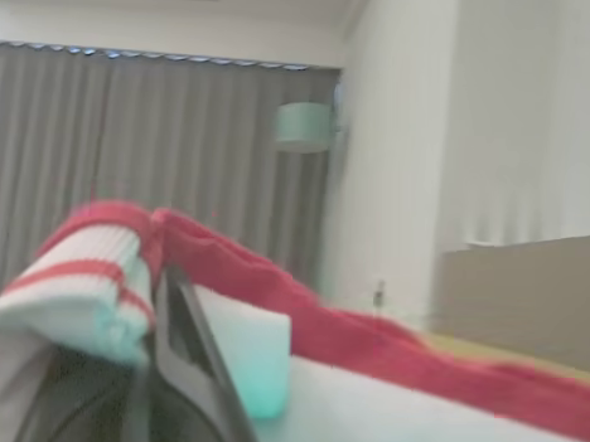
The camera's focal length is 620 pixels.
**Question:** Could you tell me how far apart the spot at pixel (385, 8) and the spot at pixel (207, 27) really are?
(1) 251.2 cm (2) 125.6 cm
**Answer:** 2

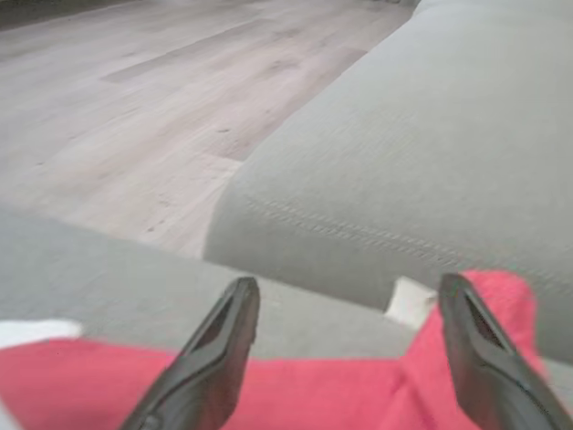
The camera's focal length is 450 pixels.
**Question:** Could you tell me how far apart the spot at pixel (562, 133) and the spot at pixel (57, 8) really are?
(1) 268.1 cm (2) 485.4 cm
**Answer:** 1

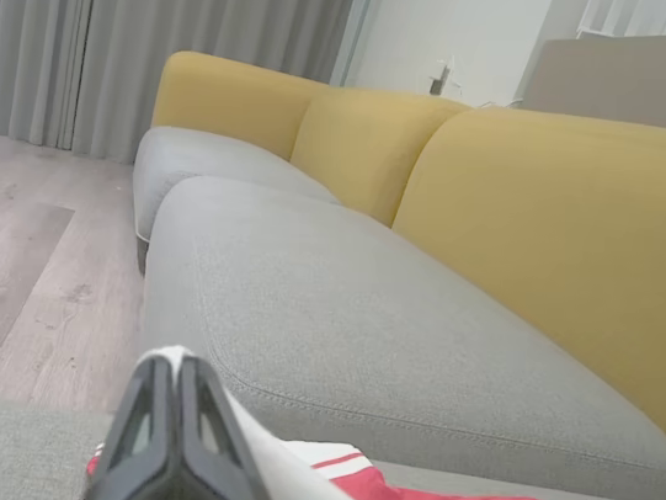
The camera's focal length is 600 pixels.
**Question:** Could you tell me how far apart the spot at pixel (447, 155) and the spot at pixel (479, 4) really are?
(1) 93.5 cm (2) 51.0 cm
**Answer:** 1

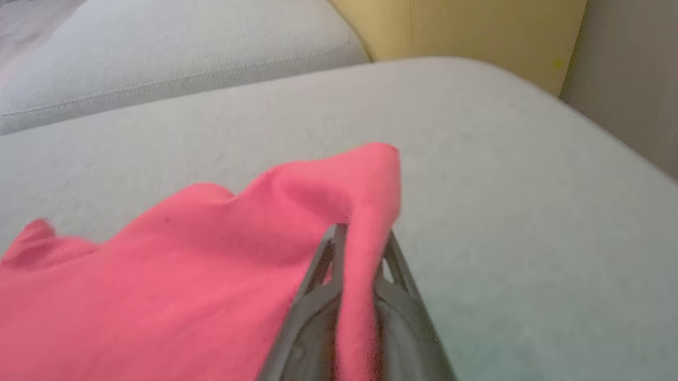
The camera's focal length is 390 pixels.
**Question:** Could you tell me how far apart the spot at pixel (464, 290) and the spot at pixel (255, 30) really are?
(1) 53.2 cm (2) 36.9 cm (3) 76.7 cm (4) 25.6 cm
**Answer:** 1

